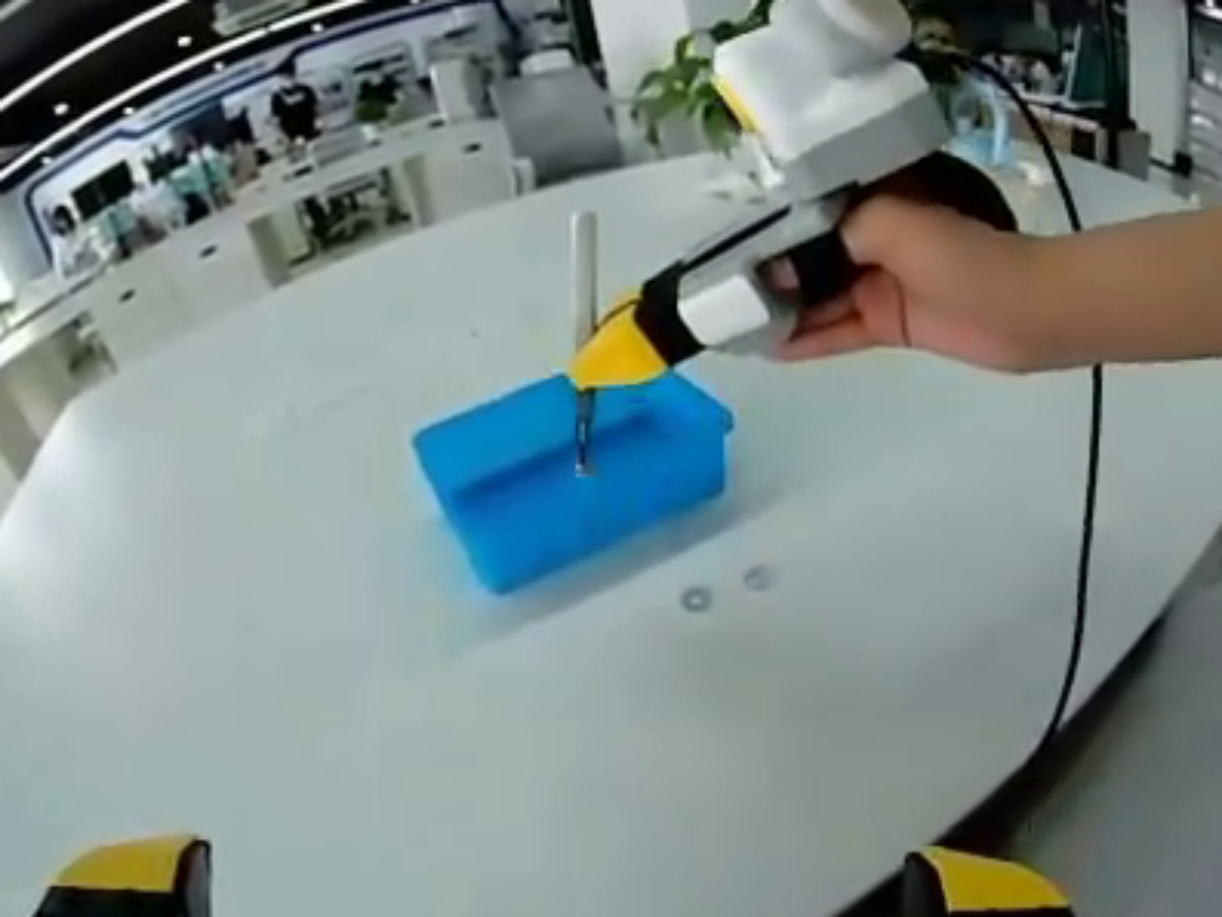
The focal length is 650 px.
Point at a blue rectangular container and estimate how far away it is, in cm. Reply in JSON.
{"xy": [503, 478], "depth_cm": 44.5}
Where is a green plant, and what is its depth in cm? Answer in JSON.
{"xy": [681, 90], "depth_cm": 64.2}
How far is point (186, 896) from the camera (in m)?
0.076
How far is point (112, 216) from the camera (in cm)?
363.3
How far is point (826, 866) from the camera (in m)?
0.220
